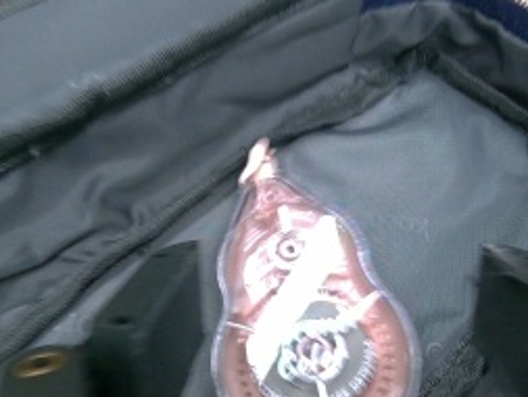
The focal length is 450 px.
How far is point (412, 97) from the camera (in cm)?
17.4
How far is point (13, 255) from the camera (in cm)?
12.3
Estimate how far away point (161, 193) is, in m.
0.143
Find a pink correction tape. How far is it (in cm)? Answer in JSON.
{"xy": [314, 352], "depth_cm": 10.7}
